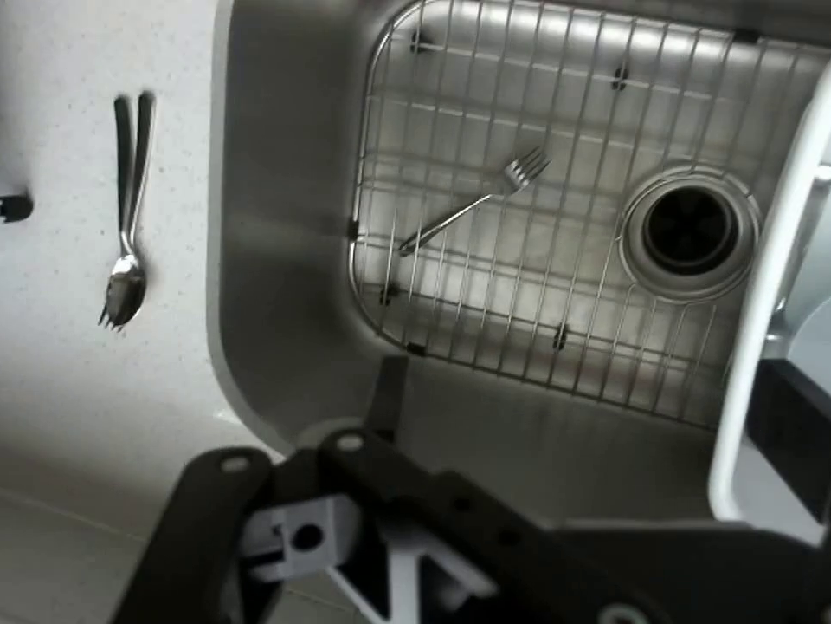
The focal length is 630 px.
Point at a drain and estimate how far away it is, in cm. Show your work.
Location: (687, 232)
Edges: (665, 298), (711, 168)
Span in pixels = √((711 − 665)² + (298 − 168)²) = 138 px
Physical span ≈ 12.8 cm
Distance from the camera = focal length × physical span / span in pixels = 630 × 12.8 / 138 = 58.4 cm
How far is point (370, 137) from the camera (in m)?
0.63
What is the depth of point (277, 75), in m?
0.49
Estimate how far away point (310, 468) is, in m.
0.12
